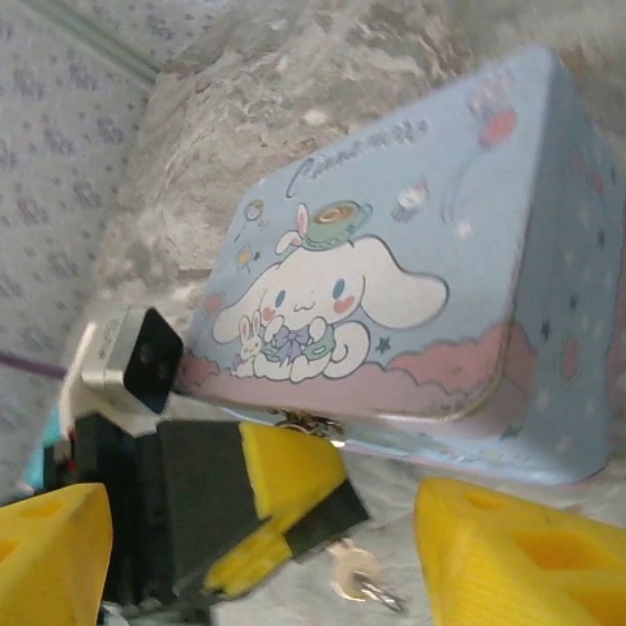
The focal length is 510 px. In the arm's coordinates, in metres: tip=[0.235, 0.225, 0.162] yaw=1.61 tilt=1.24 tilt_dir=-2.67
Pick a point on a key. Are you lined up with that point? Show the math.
Key: at (355, 583)
Spot straight below the gripper: (429, 534)
Error right in the picture: about -0.106 m
Error up in the picture: about 0.004 m
Picture right, in the arm's axes = (cos(yaw), sin(yaw)) = (cos(1.61), sin(1.61)) = (-0.039, 0.999)
Picture up, in the arm's axes = (-sin(yaw), cos(yaw)) = (-0.999, -0.039)
Move = error right * picture right + error up * picture up = -0.106 * (-0.039, 0.999) + 0.004 * (-0.999, -0.039) = (0.000, -0.106) m
New position = tip + move = (0.235, 0.225) + (0.000, -0.106) = (0.235, 0.119) m
Length of the move = sqrt(0.000^2 + (-0.106)^2) = 0.106 m
Lined up (within 0.02 m)? 0.106 >= 0.02, so no
